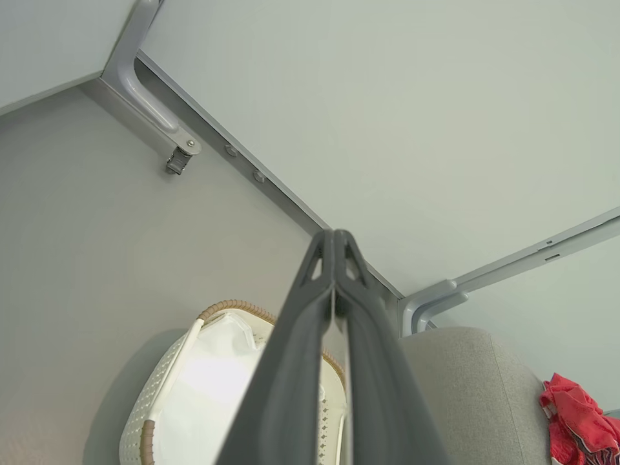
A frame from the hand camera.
Which sits in front relative to the camera, pixel (163, 315) or pixel (539, 311)?
pixel (163, 315)

Which one's further back, pixel (274, 223) or pixel (595, 135)?
pixel (274, 223)

From this vantage point, how far off is pixel (11, 129)? (Unit: cm)
50.4 cm

distance from camera to pixel (66, 133)? (Unit: cm)
56.8 cm

